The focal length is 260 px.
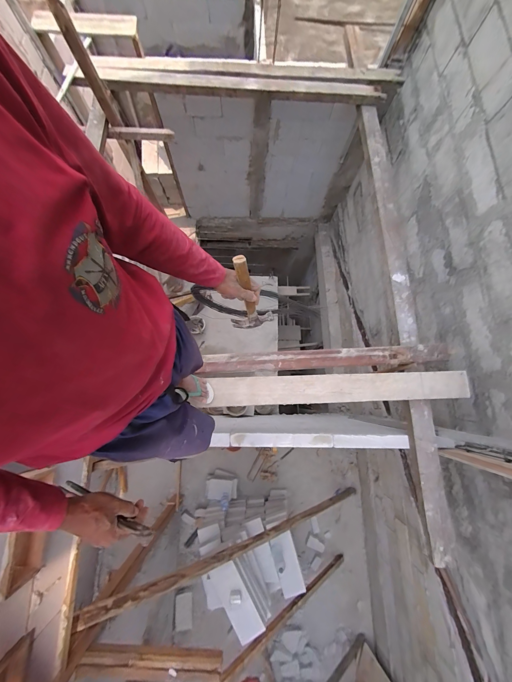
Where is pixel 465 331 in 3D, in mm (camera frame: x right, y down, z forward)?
(1317, -63, 1611)

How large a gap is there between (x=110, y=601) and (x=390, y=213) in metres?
2.880

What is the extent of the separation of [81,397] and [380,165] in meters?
2.283

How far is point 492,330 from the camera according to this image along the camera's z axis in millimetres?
1439

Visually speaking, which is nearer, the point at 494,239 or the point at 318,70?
the point at 494,239

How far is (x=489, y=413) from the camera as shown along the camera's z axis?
4.802ft

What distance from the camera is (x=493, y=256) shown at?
1.412m

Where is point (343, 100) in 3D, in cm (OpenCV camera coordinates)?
(62.7, -173.2, 184.4)

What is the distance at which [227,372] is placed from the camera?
1400mm

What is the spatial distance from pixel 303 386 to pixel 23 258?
1343 mm

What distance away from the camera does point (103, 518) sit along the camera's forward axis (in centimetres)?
44.4

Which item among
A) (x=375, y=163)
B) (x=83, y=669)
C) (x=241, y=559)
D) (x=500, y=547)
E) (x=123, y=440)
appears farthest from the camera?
(x=241, y=559)

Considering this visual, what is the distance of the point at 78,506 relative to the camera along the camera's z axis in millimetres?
430

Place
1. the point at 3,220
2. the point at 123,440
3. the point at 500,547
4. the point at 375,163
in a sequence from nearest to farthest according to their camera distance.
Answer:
the point at 3,220
the point at 123,440
the point at 500,547
the point at 375,163

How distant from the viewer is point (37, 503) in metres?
0.396

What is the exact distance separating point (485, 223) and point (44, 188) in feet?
6.674

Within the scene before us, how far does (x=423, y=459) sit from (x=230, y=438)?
1075mm

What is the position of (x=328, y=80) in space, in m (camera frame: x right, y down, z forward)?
(0.527, -1.885, 1.857)

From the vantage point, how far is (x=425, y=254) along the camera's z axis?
194.5cm

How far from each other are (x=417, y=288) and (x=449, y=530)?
1571mm

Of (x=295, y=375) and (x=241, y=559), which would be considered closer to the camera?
(x=295, y=375)

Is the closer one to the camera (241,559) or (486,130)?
(486,130)

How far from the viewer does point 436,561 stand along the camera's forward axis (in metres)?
1.292
